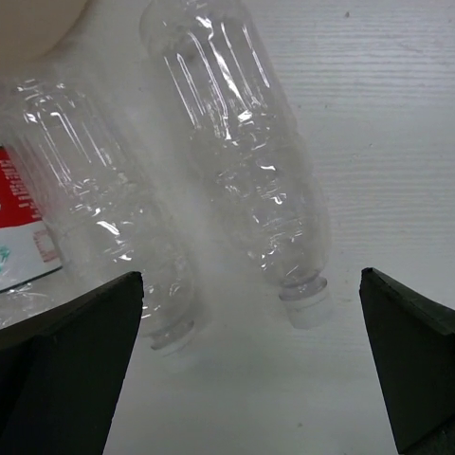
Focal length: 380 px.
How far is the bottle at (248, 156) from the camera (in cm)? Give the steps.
Actual size: about 7.2 cm
Edges: (203, 176), (299, 134)
Apparent size = sqrt((299 - 203)^2 + (176 - 134)^2) = 105 px
Depth = focal length * actual size / apparent size = 380 * 7.2 / 105 = 26.1 cm
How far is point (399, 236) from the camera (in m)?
0.260
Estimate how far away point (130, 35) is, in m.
0.251
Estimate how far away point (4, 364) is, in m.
0.070
